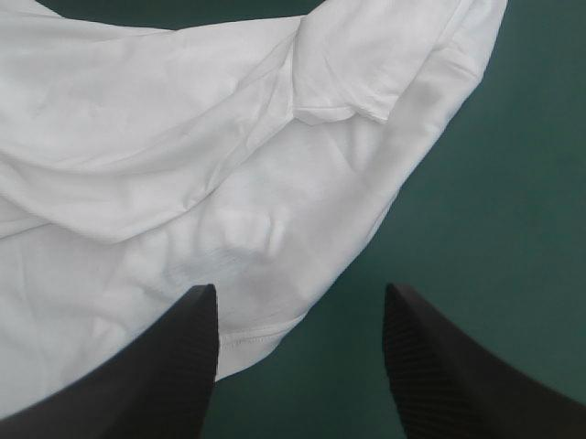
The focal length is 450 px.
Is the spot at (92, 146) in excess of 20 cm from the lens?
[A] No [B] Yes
B
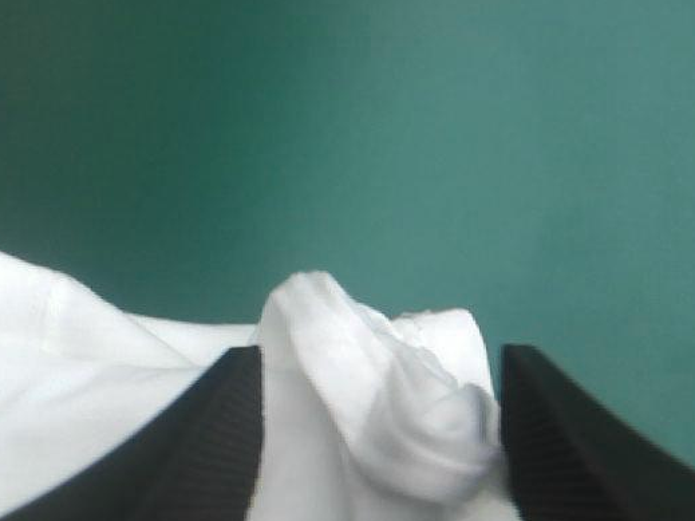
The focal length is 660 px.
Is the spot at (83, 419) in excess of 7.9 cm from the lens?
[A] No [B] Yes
B
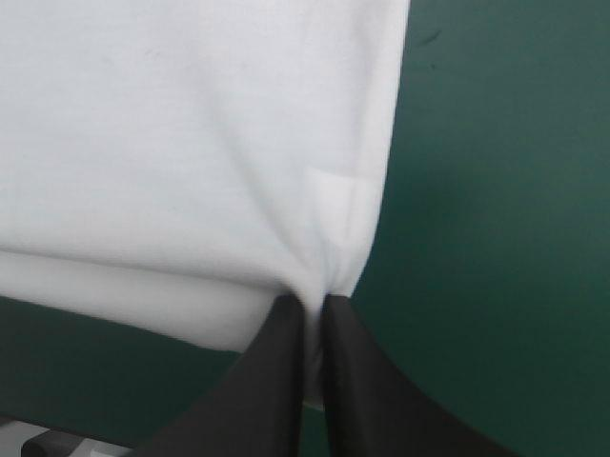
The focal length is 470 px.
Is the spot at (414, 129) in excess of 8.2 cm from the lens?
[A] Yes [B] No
A
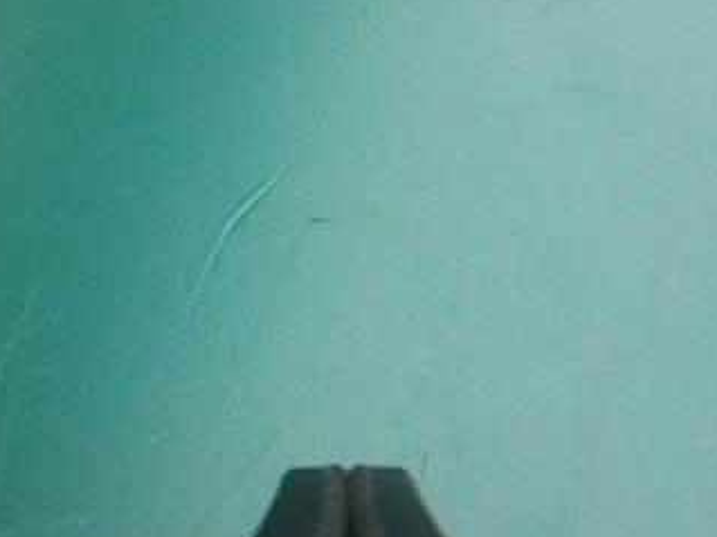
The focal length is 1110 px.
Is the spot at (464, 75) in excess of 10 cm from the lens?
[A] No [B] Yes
B
